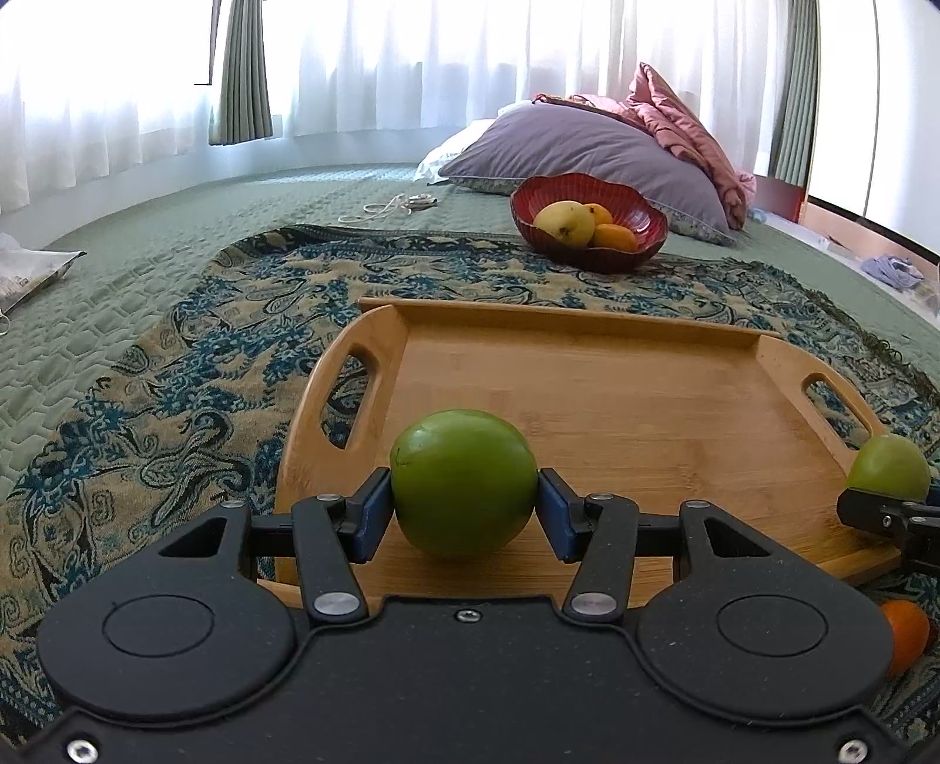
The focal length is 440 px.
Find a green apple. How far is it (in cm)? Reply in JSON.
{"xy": [465, 473], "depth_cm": 13.1}
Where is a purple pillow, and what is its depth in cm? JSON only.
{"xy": [536, 138], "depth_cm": 89.0}
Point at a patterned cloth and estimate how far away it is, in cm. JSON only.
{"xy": [184, 425], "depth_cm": 22.7}
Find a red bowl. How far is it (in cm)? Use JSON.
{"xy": [624, 203], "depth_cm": 58.3}
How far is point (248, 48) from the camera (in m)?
1.103
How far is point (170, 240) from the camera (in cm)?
62.2
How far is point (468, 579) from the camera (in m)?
0.159
